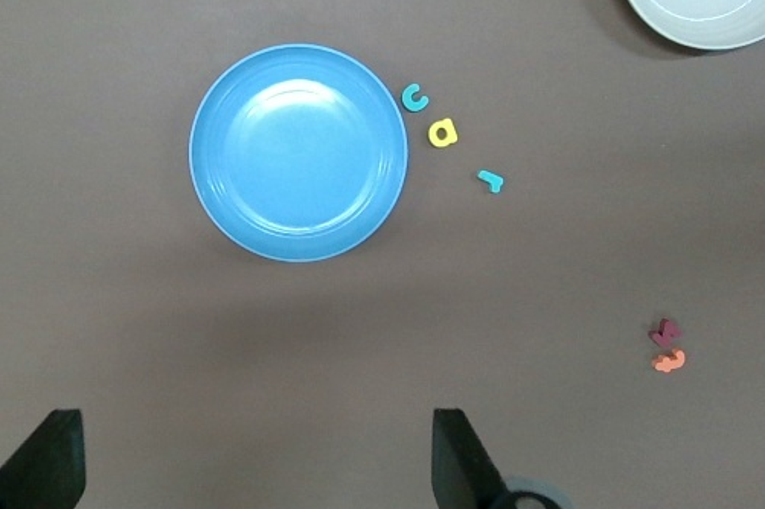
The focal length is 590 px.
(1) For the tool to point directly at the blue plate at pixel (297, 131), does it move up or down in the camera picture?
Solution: up
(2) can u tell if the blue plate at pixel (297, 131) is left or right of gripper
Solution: right
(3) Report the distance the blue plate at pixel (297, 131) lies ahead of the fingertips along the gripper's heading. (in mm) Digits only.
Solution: 397
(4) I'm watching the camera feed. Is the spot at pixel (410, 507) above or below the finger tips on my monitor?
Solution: below
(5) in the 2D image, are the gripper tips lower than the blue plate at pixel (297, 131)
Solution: yes
